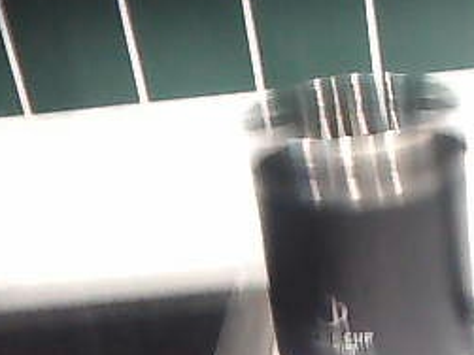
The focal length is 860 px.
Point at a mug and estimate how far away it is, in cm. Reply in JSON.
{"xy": [359, 165], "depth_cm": 28.8}
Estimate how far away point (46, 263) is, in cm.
49.0
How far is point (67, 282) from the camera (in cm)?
45.0
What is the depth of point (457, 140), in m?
0.306
